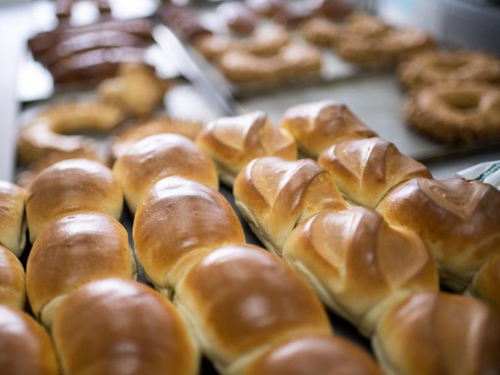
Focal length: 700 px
is the crusty bread ring located at (271, 64) more distant from the lens than the spot at pixel (477, 261)
Options: Yes | No
Answer:
Yes
Compute the depth of the spot at pixel (333, 219) in camera coordinates.
Options: 41.0 centimetres | 18.8 centimetres | 89.2 centimetres
Answer:
41.0 centimetres
Nearer to camera: the golden brown bread roll located at (359, 263), or the spot at pixel (139, 171)?
Options: the golden brown bread roll located at (359, 263) | the spot at pixel (139, 171)
Answer:
the golden brown bread roll located at (359, 263)
I'd like to know the distance between the crusty bread ring located at (271, 64) and the golden brown bread roll located at (359, 263).
Options: 22.7 centimetres | 46.9 centimetres
Answer:
46.9 centimetres
